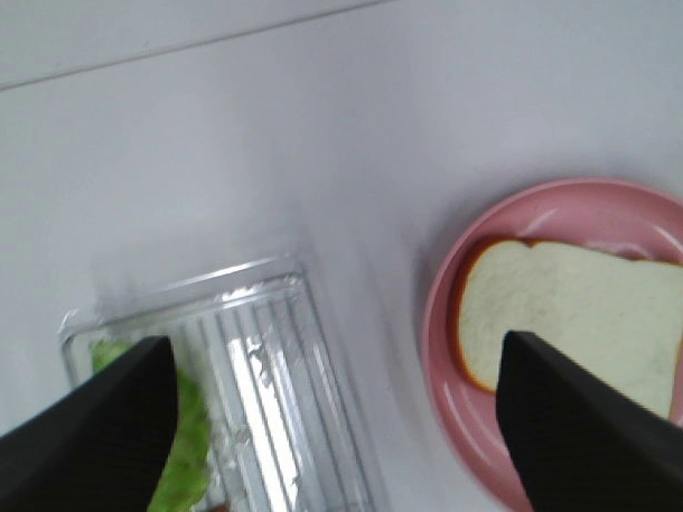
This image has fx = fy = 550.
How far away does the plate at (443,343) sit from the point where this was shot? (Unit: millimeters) 335 mm
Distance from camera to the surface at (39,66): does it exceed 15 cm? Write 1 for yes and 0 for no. 1
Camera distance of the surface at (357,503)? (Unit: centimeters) 33.9 cm
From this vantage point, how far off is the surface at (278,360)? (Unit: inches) 13.4 in
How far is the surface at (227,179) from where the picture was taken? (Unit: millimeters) 347 mm
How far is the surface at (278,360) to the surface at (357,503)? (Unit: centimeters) 9.6 cm
